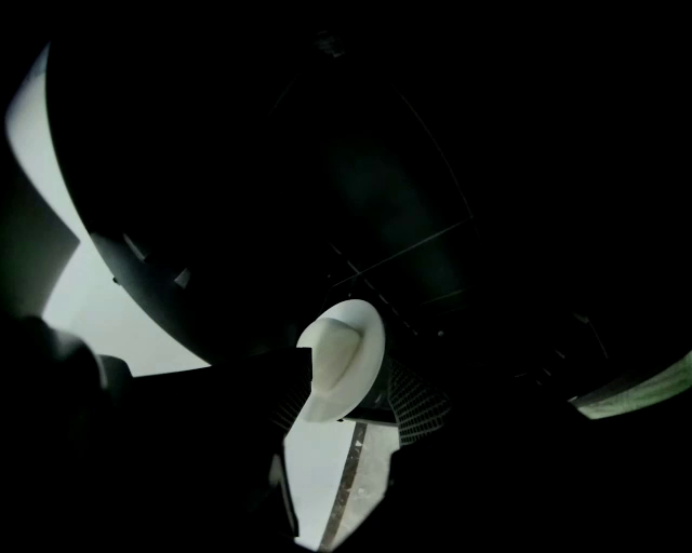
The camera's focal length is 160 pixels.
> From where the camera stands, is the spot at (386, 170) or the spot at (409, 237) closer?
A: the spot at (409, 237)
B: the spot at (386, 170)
B: the spot at (386, 170)
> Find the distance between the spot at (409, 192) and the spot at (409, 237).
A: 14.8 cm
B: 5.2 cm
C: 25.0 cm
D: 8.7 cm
D: 8.7 cm
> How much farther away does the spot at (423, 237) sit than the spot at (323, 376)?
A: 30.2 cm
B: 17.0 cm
B: 17.0 cm
